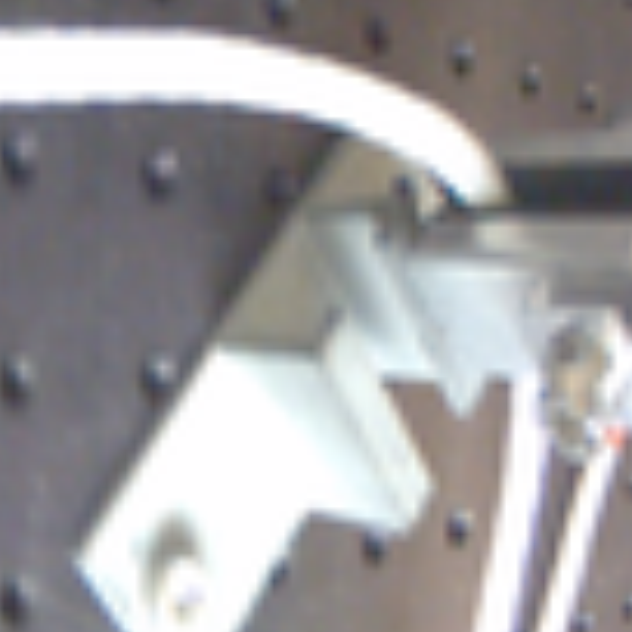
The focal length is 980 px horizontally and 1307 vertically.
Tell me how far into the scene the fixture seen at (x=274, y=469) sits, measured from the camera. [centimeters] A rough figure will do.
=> 17cm
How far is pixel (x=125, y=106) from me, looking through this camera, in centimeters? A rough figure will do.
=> 15cm
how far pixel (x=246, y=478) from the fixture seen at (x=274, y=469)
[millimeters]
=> 6mm
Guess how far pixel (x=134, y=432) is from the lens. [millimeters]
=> 152mm
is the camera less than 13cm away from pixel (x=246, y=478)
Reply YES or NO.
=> NO
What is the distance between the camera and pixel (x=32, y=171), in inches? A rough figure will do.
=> 6in
